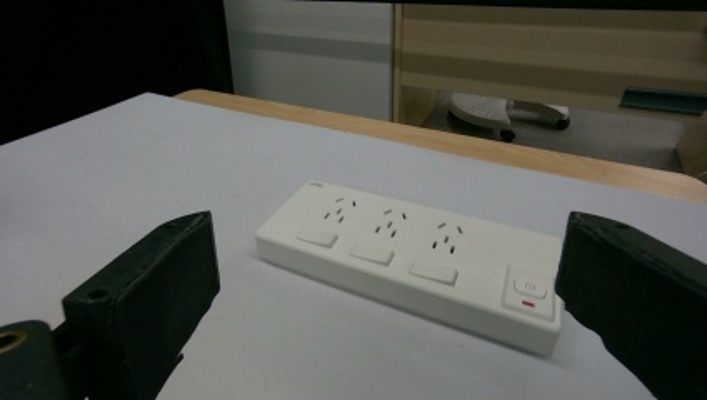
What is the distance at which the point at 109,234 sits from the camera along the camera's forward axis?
0.320m

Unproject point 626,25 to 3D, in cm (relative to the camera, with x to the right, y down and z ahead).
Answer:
(84.8, -54.0, 111.7)

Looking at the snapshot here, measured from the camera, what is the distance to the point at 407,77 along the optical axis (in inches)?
59.30

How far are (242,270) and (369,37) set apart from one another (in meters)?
1.367

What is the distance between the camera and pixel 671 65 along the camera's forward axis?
112.0cm

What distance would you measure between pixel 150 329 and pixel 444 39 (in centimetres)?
149.8

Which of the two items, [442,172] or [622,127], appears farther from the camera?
[622,127]

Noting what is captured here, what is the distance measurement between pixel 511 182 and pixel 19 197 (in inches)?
19.98

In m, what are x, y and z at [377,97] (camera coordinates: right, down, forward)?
(0.107, -0.441, 1.565)

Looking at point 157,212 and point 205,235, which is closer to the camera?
point 205,235

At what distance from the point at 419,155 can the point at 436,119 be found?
5.425 ft

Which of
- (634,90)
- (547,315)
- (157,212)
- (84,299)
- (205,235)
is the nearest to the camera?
(84,299)

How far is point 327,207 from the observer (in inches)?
11.77

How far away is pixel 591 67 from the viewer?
3.970 feet

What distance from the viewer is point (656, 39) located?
1.104m

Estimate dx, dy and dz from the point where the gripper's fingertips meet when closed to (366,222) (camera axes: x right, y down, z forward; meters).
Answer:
(0.001, 0.011, 0.169)

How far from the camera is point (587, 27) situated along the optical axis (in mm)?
1161

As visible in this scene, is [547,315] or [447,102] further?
[447,102]

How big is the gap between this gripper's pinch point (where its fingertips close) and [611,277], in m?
0.059

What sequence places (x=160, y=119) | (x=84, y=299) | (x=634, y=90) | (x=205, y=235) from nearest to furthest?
1. (x=84, y=299)
2. (x=205, y=235)
3. (x=160, y=119)
4. (x=634, y=90)

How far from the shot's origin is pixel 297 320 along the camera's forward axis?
239mm

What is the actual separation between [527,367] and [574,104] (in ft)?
4.459

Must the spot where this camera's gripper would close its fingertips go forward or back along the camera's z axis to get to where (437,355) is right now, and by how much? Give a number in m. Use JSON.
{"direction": "forward", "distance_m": 0.103}

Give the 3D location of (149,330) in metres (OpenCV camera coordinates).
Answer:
(-0.037, 0.024, 0.065)

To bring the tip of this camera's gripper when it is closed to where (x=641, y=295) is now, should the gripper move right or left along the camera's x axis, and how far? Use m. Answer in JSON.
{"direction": "right", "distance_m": 0.047}

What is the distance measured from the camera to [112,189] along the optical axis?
383 millimetres

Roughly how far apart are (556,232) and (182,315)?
0.304m
